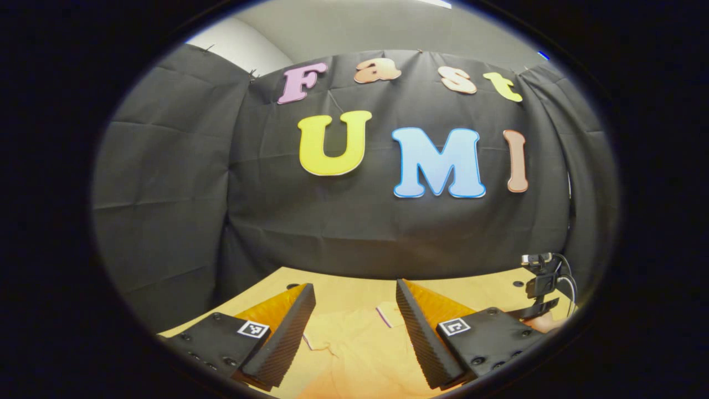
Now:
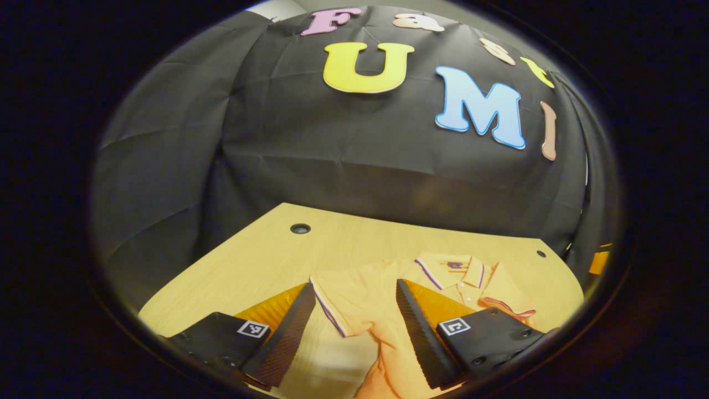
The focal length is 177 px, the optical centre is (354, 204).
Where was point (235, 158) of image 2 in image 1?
[241, 229]
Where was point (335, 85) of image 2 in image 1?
[310, 169]
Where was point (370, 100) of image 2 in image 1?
[339, 180]
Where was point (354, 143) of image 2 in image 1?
[330, 220]
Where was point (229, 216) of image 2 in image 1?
[241, 274]
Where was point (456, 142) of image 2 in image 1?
[415, 207]
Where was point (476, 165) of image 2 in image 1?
[436, 224]
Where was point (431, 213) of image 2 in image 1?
[400, 270]
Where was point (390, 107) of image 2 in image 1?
[357, 183]
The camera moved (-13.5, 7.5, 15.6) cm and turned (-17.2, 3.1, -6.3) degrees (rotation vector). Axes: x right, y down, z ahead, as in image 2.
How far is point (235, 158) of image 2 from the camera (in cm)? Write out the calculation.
Match in image 1: (241, 229)
Lens distortion: too large to triangulate
Depth ≈ 65.4 cm
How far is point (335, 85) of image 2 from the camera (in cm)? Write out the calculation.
Match in image 1: (310, 169)
Lens distortion: too large to triangulate
Depth ≈ 50.8 cm
